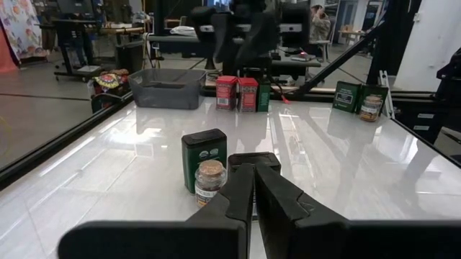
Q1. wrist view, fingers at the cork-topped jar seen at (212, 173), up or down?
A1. That's a move down.

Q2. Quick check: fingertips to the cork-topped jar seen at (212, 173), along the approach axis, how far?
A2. I'd say 149 mm.

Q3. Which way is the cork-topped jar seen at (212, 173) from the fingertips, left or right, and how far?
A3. 35 mm to the left, approximately.

